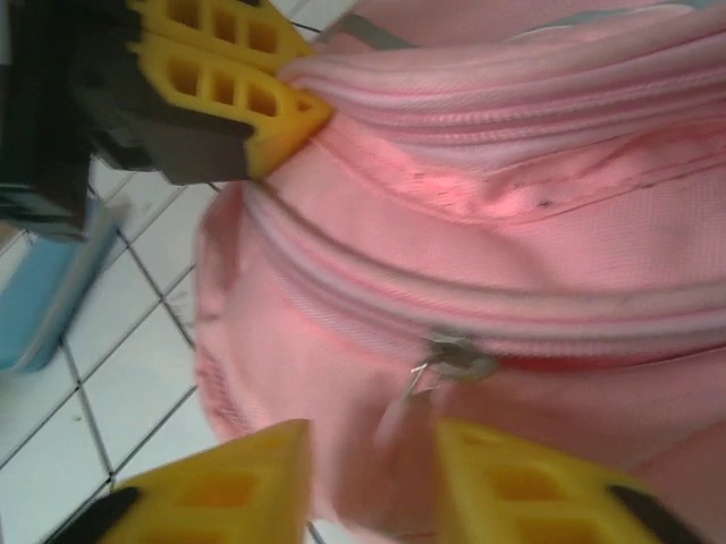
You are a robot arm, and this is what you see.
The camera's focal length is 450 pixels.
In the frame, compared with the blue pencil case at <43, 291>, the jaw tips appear lower.
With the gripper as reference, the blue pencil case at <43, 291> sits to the left.
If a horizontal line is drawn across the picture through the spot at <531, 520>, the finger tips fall above it.
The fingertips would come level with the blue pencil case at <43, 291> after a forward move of 28.6 centimeters.
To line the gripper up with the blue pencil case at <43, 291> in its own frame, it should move 29.3 centimeters to the left and 12.0 centimeters down.
